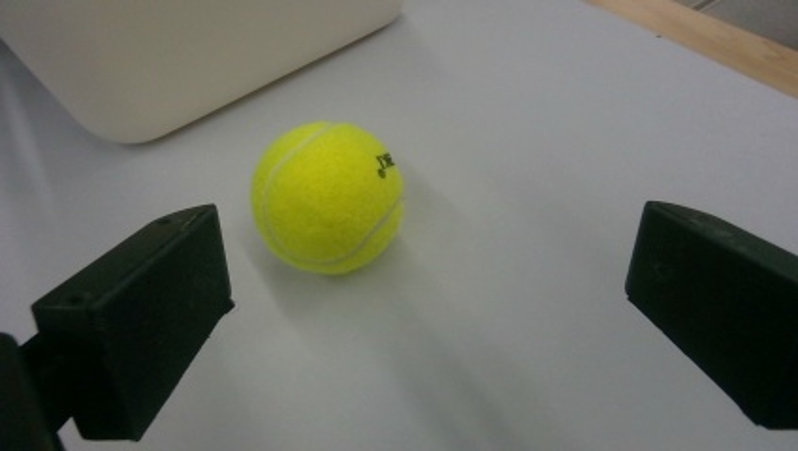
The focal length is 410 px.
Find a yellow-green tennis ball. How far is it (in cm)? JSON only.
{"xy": [328, 185], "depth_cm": 15.4}
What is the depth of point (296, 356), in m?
0.18
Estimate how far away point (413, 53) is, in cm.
30.4
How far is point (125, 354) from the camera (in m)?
0.06
